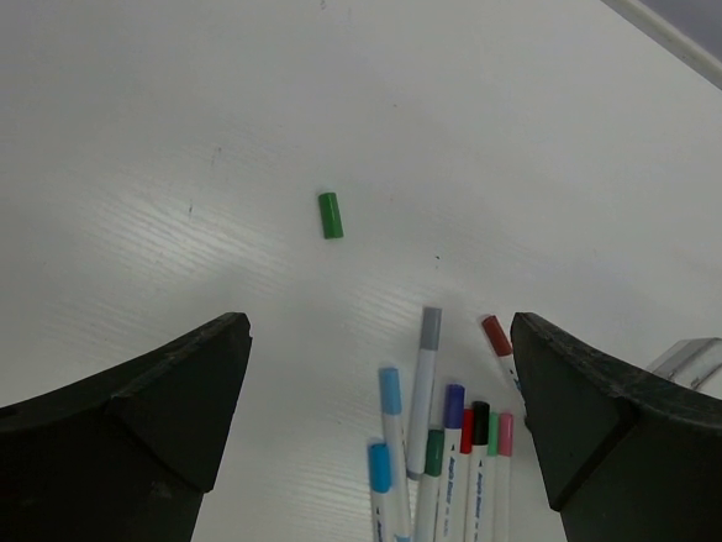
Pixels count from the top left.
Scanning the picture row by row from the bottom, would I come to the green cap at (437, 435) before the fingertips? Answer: Yes.
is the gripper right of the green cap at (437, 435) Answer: No.
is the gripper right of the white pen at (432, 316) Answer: No.
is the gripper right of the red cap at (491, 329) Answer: No.
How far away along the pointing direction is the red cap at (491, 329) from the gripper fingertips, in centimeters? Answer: 11.1 centimeters.
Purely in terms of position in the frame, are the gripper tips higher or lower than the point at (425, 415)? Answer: Higher.
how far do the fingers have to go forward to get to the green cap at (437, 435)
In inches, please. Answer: 1.7 inches.
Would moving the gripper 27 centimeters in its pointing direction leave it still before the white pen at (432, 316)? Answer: No.
